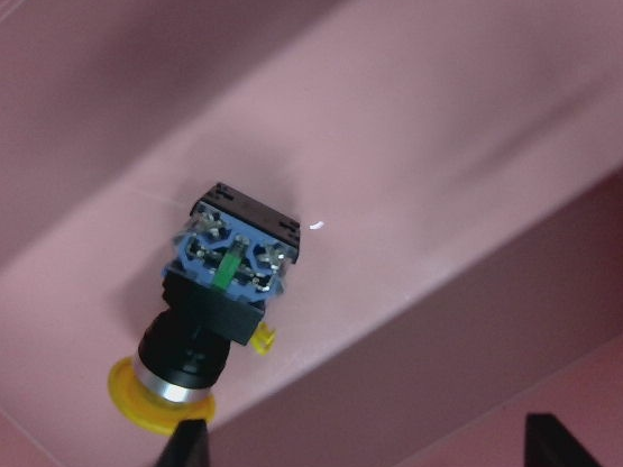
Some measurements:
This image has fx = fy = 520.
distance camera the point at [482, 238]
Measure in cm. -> roughly 18.5 cm
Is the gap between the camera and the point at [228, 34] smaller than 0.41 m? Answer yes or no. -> yes
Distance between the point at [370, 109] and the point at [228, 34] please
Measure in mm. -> roughly 51 mm
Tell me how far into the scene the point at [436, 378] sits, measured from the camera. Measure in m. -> roughly 0.201 m
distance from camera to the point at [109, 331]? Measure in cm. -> roughly 19.6 cm
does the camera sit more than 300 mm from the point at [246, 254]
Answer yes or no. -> no
